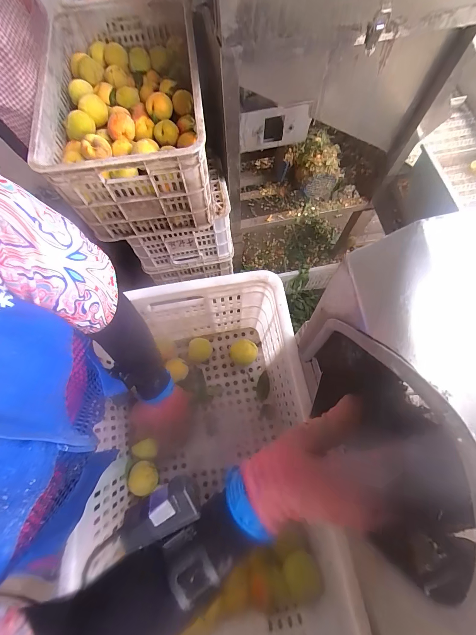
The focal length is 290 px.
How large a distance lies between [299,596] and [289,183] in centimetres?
113.0

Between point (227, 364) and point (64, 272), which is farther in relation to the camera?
point (227, 364)

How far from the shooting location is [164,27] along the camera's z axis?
69.8cm

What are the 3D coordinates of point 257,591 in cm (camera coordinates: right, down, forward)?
(3.1, 44.9, 49.1)

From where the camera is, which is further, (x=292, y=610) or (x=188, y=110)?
(x=188, y=110)

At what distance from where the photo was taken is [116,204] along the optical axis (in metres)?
0.663

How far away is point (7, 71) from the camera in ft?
1.928

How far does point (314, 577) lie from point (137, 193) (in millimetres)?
815

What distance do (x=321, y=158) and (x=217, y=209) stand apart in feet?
1.464

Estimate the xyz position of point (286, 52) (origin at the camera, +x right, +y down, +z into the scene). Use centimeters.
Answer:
(10.1, -55.7, 58.5)

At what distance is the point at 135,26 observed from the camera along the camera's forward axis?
28.77 inches

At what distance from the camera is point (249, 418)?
64.4 centimetres

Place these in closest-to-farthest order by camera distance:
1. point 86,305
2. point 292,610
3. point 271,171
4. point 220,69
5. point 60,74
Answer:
point 86,305 → point 292,610 → point 220,69 → point 60,74 → point 271,171

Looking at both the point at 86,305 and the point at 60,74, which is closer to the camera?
the point at 86,305

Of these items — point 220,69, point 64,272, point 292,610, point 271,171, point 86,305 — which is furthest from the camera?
point 271,171

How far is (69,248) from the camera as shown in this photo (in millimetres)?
247

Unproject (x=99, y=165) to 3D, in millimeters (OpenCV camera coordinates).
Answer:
(-274, -301, 546)

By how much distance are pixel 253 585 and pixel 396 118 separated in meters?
1.176

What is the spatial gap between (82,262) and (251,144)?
69.8cm

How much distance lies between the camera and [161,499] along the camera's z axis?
9.84 inches

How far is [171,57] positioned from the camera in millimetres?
741

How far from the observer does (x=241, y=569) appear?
20.28 inches

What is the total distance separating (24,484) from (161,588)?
0.162m
